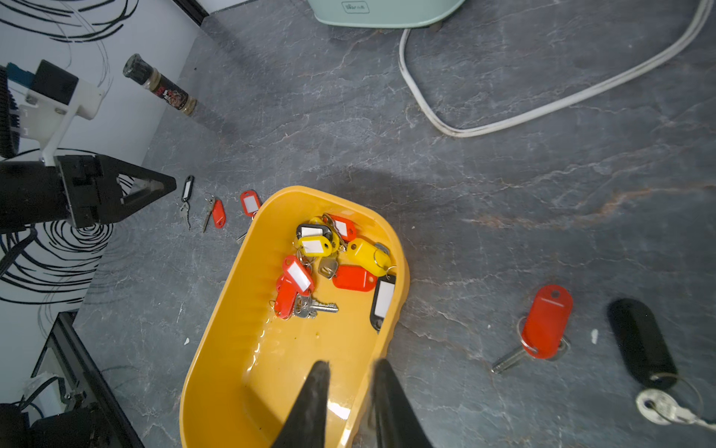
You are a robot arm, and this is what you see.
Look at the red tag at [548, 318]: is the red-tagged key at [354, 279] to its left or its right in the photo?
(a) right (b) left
b
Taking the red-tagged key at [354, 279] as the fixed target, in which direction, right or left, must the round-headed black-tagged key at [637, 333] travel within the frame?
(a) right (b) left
b
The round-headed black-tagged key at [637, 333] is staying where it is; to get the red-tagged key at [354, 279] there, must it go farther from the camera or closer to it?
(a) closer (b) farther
a
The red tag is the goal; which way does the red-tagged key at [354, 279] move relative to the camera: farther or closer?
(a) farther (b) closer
b
